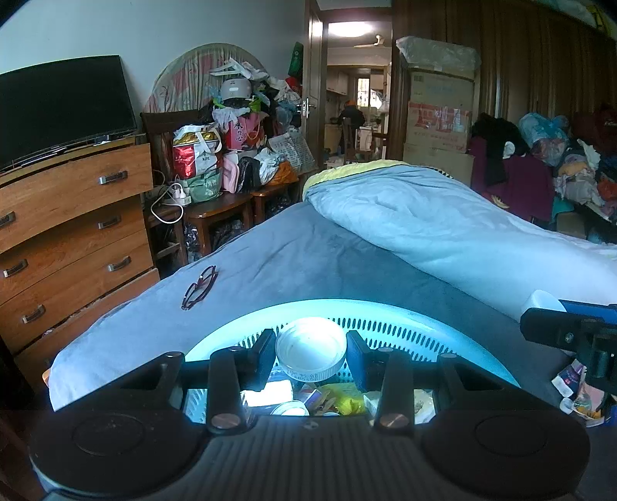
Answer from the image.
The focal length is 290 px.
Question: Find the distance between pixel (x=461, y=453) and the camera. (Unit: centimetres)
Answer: Its depth is about 4.6 cm.

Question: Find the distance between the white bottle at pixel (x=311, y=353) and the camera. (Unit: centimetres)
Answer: Its depth is about 13.7 cm.

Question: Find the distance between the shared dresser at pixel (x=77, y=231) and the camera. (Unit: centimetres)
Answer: Its depth is about 79.7 cm.

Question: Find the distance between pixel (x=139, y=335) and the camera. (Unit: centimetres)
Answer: Its depth is about 45.3 cm.

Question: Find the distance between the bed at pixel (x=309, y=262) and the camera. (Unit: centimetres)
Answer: Its depth is about 70.6 cm.

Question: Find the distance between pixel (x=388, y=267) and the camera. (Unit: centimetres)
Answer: Its depth is about 70.1 cm.

